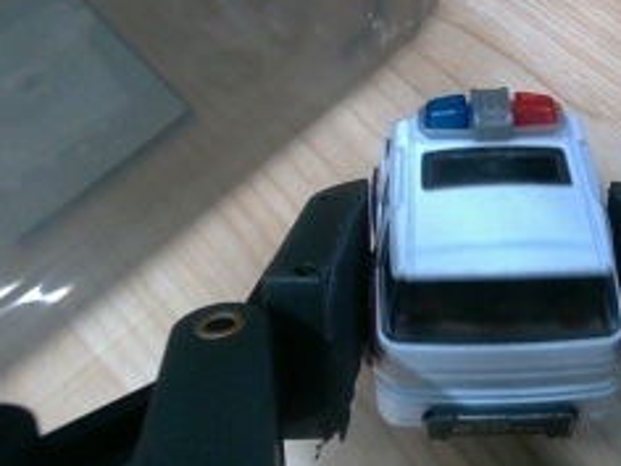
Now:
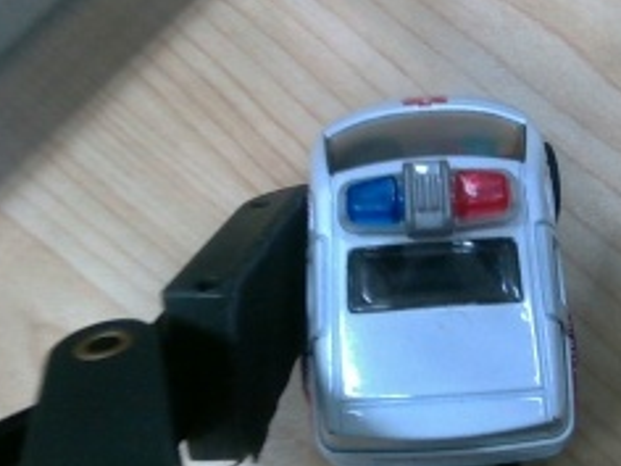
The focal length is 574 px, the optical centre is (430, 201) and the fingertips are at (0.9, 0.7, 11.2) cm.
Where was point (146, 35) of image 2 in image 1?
[234, 174]
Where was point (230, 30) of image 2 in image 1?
[311, 176]
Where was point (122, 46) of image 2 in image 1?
[211, 182]
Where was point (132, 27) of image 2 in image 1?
[223, 165]
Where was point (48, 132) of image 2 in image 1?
[132, 260]
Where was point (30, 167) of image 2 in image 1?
[110, 293]
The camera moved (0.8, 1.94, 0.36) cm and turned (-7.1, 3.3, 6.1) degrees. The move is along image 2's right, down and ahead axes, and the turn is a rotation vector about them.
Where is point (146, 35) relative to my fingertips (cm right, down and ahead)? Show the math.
Match in image 1: (234, 174)
Lens distortion: small
With the camera's turn undone = (234, 174) rotated by (7.1, -3.3, -6.1) degrees = (188, 124)
Shift in y = 124 - 35 = 89 px
Pixels from centre = 124 - 201 = -77 px
Depth = (focal length × move down - pixels from centre × move ahead) / shift = (574 × 1.94 - (-77) × 0.36) / 89 = (1113.56 - (-27.72)) / 89 = 1141.28 / 89 = 12.8 cm
Right of the camera = (x - centre x) × depth / focal length = (146 - 430) × 12.8 / 574 = -6.3 cm
Down from the camera = (y - centre y) × depth / focal length = (35 - 201) × 12.8 / 574 = -3.7 cm
Offset = (right, down, depth) - fingertips = (-6.3, -3.7, 12.8) - (0.9, 0.7, 11.2) = (-7.2, -4.4, 1.6) cm
Between the fingers? no
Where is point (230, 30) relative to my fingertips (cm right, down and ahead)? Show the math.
Match in image 1: (311, 176)
Lens distortion: small
With the camera's turn undone = (311, 176) rotated by (7.1, -3.3, -6.1) degrees = (269, 118)
Shift in y = 118 - 30 = 88 px
Pixels from centre = 118 - 201 = -83 px
Depth = (focal length × move down - pixels from centre × move ahead) / shift = (574 × 1.94 - (-83) × 0.36) / 88 = (1113.56 - (-29.88)) / 88 = 1143.44 / 88 = 13.0 cm
Right of the camera = (x - centre x) × depth / focal length = (230 - 430) × 13.0 / 574 = -4.5 cm
Down from the camera = (y - centre y) × depth / focal length = (30 - 201) × 13.0 / 574 = -3.9 cm
Offset = (right, down, depth) - fingertips = (-4.5, -3.9, 13.0) - (0.9, 0.7, 11.2) = (-5.4, -4.6, 1.8) cm
Between the fingers? no
